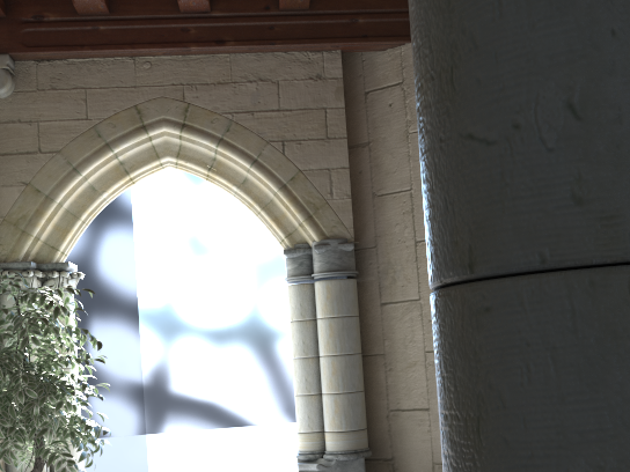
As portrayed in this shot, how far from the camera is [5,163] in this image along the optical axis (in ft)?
20.7

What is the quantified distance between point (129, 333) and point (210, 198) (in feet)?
4.02

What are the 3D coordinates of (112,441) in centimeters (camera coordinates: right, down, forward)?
(-235, 240, 1209)

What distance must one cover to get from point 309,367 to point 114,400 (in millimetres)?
2265

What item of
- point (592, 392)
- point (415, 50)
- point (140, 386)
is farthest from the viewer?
point (140, 386)

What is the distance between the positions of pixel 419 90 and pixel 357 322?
5.60m

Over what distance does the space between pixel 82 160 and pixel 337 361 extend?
194 centimetres

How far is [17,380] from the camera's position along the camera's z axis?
514cm

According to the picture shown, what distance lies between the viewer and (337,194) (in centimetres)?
636

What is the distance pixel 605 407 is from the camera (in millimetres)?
598

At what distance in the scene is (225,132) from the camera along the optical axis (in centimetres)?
638

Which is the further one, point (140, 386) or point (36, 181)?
point (140, 386)

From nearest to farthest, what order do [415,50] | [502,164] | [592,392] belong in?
[592,392], [502,164], [415,50]

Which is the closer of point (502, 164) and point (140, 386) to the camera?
point (502, 164)

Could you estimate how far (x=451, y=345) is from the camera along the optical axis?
0.68 metres

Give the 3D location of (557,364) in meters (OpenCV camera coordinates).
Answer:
(0.15, 0.08, 0.61)

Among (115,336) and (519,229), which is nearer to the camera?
(519,229)

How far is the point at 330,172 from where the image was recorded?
6.37m

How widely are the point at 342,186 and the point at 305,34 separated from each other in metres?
0.94

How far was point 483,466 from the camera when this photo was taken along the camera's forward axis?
0.65 m

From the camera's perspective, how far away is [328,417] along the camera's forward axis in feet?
20.4

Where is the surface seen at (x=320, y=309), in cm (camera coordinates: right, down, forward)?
(3, 45, 629)

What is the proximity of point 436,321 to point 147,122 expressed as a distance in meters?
5.81
